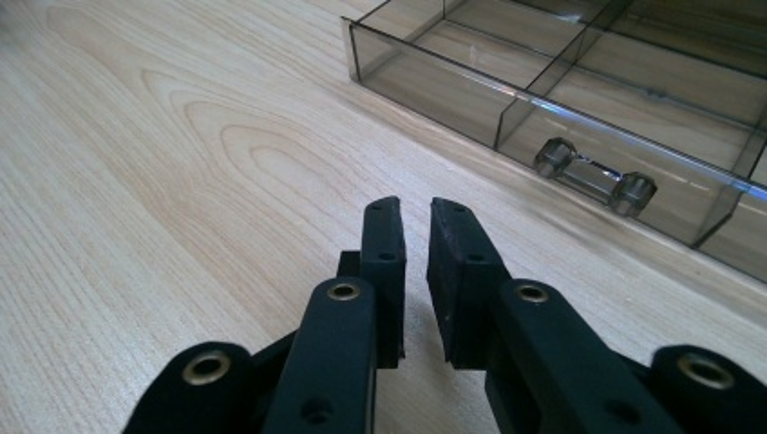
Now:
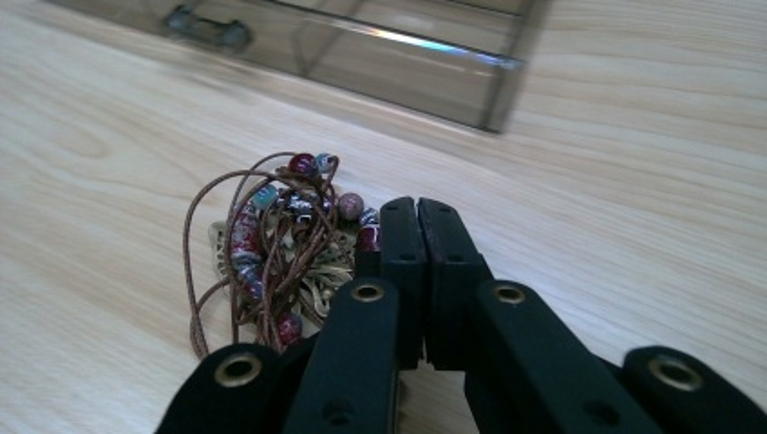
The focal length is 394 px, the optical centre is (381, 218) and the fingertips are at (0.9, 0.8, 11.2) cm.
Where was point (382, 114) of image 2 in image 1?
out of view
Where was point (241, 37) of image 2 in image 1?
[646, 195]
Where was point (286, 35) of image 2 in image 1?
[695, 197]
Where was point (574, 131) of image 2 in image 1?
out of view
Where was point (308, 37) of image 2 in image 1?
[720, 203]
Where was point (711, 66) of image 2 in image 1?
out of view
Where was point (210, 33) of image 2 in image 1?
[598, 180]
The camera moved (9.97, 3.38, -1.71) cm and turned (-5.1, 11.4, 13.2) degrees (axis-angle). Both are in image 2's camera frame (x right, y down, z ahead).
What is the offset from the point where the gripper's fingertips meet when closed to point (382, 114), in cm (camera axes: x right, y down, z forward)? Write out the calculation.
Same point in image 1: out of view, so can't triangulate
Depth ≈ 14.3 cm
Right of the camera = (x − centre x) × depth / focal length = (382 − 381) × 14.3 / 394 = 0.0 cm
Down from the camera = (y − centre y) × depth / focal length = (114 − 218) × 14.3 / 394 = -3.8 cm
Offset = (right, down, depth) − fingertips = (0.0, -3.8, 14.3) − (0.9, 0.8, 11.2) = (-0.9, -4.6, 3.1) cm
If I closed now, would that point be between the fingertips? no
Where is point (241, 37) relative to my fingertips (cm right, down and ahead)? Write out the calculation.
Same point in image 1: (646, 195)
Lens distortion: small
With the camera's turn undone = (646, 195) rotated by (5.1, -11.4, -13.2) degrees = (533, 117)
Disparity in x = 533 − 241 = 292 px
Pixels from centre = 533 − 381 = 152 px
Depth = (focal length × move right − pixels from centre × move ahead) / disparity = (394 × 9.97 − 152 × (-1.71)) / 292 = (3928.18 − (-259.92)) / 292 = 4188.1 / 292 = 14.3 cm
Right of the camera = (x − centre x) × depth / focal length = (241 − 381) × 14.3 / 394 = -5.1 cm
Down from the camera = (y − centre y) × depth / focal length = (37 − 218) × 14.3 / 394 = -6.6 cm
Offset = (right, down, depth) − fingertips = (-5.1, -6.6, 14.3) − (0.9, 0.8, 11.2) = (-6.0, -7.4, 3.1) cm
If I closed now, would that point be between the fingertips? no
